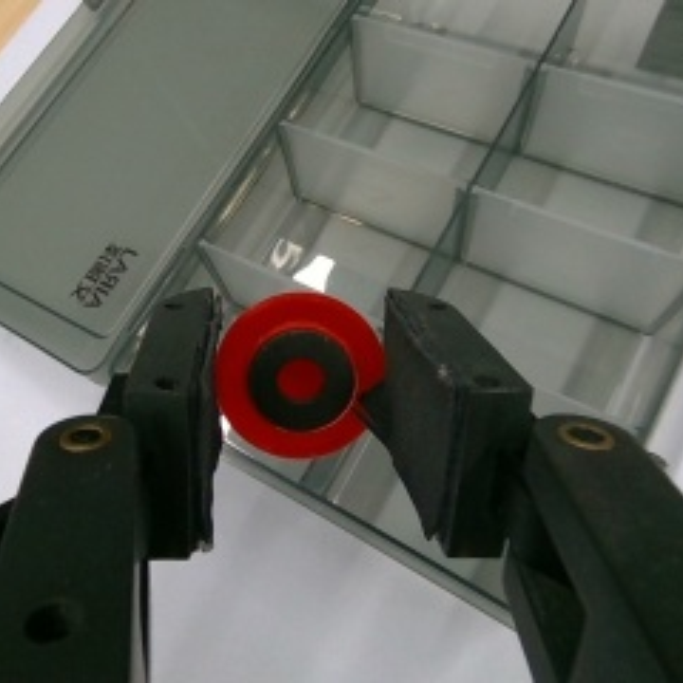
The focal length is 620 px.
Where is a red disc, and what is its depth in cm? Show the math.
Position in the image: (303, 311)
Edge pixels: (300, 294), (300, 456)
Size in pixels = 456 − 294 = 162 px
Actual size ≈ 2.5 cm
Depth = focal length × actual size ÷ size in pixels = 620 × 2.5 ÷ 162 = 9.6 cm
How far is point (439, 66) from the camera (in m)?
0.207
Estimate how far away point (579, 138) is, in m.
0.201
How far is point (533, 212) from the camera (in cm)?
16.8
